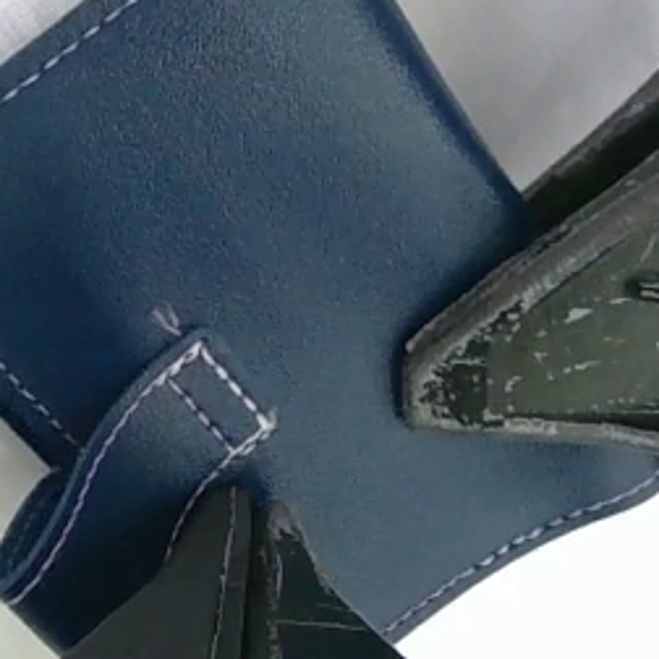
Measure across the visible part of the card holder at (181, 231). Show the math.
Real span ≈ 9.9 cm
Edges: (51, 29), (395, 636)
Span in the image = √((395 − 51)² + (636 − 29)²) = 698 px
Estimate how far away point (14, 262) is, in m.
0.129
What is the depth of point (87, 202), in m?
0.128
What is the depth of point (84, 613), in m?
0.131
